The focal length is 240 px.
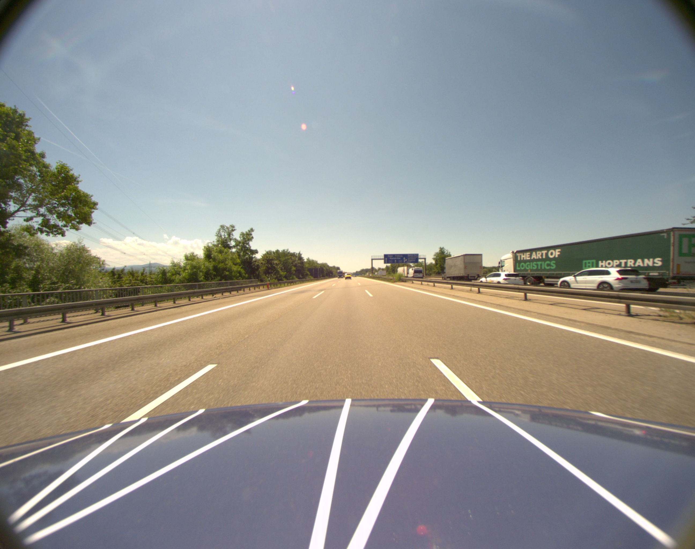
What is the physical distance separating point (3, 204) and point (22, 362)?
1535 centimetres

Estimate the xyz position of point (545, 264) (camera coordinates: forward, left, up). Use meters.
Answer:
(23.81, -19.19, 1.18)

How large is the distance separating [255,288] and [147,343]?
20.0 metres

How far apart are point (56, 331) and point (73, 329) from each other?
37 cm

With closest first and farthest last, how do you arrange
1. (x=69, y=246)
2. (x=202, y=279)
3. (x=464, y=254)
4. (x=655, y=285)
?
(x=655, y=285)
(x=69, y=246)
(x=202, y=279)
(x=464, y=254)

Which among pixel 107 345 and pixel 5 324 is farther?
pixel 5 324

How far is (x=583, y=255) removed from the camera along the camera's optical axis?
19.8 metres

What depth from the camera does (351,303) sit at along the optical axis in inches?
528

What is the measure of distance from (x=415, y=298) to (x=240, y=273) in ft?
82.3

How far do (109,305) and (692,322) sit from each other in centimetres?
1872

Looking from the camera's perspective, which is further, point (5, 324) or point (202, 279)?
point (202, 279)

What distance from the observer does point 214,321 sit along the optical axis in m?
9.20

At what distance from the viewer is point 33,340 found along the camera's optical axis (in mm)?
7022

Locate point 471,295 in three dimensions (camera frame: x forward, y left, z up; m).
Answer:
(14.62, -7.33, -1.10)

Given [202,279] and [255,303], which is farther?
[202,279]

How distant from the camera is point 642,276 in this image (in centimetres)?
1296

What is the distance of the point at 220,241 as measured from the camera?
121ft

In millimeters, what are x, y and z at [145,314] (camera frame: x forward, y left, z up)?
(10922, 9096, -1682)

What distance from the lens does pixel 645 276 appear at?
42.2ft

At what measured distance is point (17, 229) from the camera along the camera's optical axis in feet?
59.3

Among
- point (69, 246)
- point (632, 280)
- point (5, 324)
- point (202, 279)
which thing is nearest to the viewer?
point (5, 324)

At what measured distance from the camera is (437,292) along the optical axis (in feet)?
57.9

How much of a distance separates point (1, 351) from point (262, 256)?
4927 centimetres
